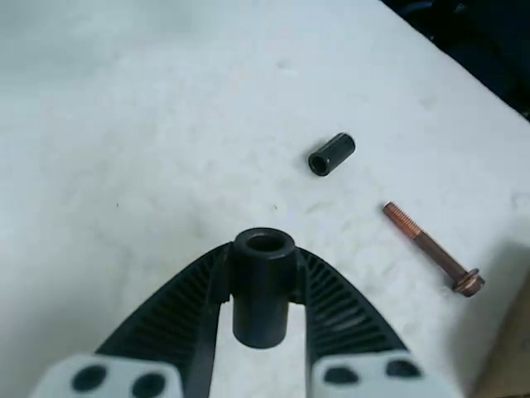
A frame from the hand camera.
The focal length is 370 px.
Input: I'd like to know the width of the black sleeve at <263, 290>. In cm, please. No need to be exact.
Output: The width of the black sleeve at <263, 290> is 2 cm.
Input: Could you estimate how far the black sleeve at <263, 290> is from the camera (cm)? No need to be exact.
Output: The black sleeve at <263, 290> lies at roughly 12 cm from the camera.
